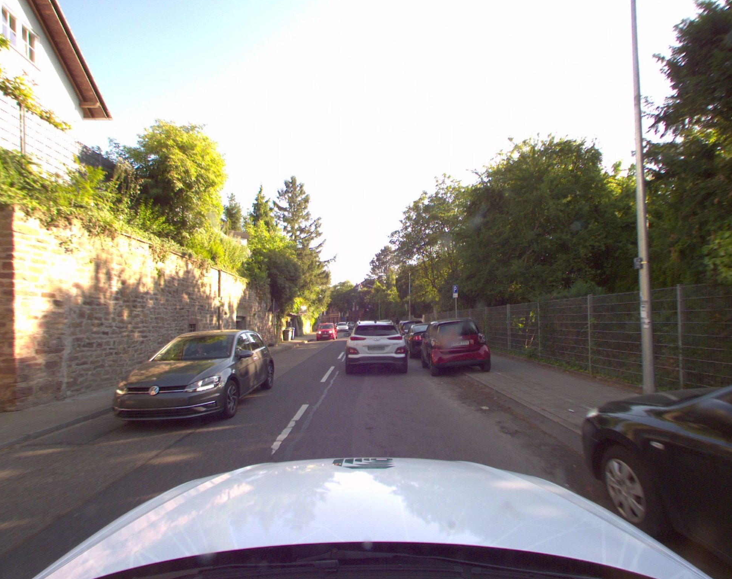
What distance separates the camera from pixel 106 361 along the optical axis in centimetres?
855

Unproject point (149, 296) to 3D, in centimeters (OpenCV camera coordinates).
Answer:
(-619, 22, 1034)

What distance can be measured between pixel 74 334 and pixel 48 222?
227cm

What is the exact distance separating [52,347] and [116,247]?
8.90 ft

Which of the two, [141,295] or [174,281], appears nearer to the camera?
[141,295]

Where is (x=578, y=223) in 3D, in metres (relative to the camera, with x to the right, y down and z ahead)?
(8.09, -2.45, 14.55)

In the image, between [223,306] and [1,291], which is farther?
[223,306]

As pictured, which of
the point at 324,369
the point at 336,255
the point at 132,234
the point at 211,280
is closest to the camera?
the point at 132,234

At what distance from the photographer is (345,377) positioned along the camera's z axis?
9902mm

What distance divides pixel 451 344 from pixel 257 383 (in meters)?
5.39

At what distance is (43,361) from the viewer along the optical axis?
6.93 metres

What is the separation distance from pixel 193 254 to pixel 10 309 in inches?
298

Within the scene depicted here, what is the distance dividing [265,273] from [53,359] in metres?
17.2

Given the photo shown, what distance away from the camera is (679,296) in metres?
6.48

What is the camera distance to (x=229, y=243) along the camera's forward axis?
689 inches

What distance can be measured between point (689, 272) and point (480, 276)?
11716 mm

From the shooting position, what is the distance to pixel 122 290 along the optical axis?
916 centimetres

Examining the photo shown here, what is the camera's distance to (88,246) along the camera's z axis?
8073mm

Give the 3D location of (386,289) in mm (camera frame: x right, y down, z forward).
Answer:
(3588, 133, 68545)

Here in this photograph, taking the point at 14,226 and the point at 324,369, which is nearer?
the point at 14,226

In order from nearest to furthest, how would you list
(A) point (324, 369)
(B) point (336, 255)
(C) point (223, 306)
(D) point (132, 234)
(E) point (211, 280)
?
(D) point (132, 234) < (A) point (324, 369) < (E) point (211, 280) < (C) point (223, 306) < (B) point (336, 255)

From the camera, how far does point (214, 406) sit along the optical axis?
543 centimetres

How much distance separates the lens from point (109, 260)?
8.73 metres
